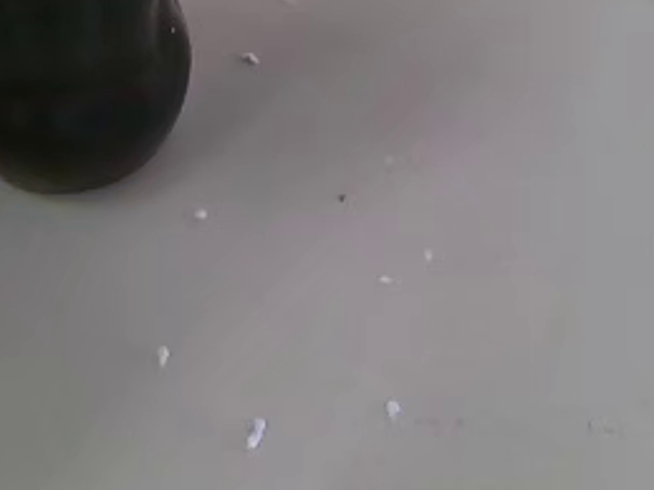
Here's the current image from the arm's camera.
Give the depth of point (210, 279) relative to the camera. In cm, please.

22.2cm

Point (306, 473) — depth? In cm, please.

20.5cm

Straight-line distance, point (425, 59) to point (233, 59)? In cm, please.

4.9cm

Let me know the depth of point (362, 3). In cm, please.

26.5cm

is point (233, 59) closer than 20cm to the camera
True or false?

False

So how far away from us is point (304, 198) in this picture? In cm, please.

23.5cm

